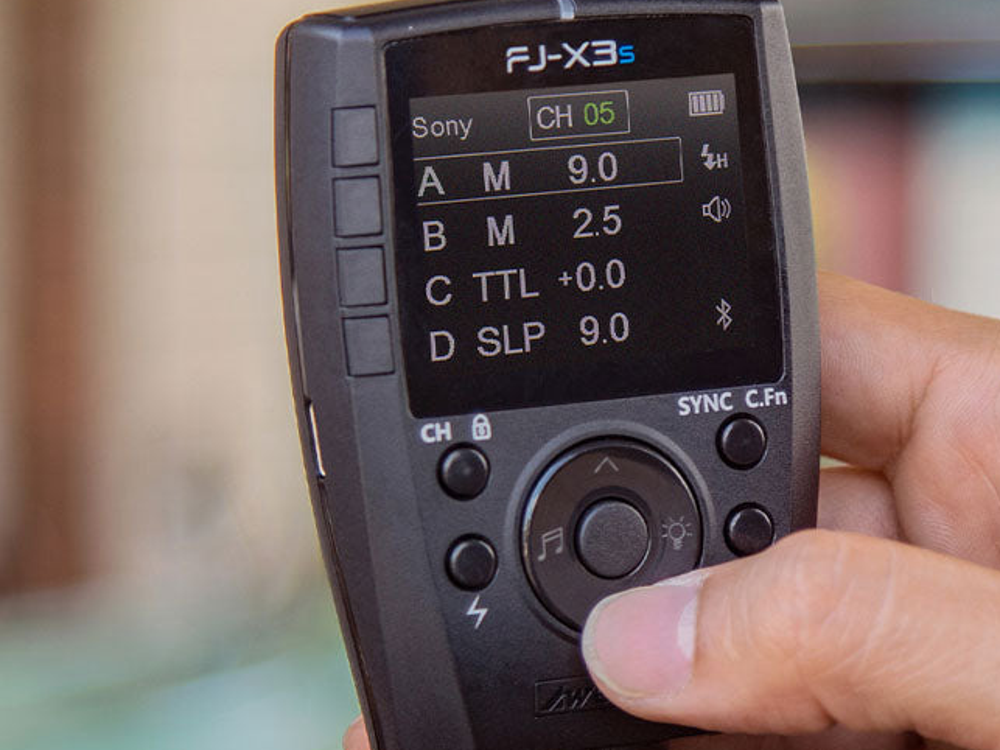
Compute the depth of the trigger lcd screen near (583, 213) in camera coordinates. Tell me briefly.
In this image, the depth of the trigger lcd screen near (583, 213) is roughly 415mm.
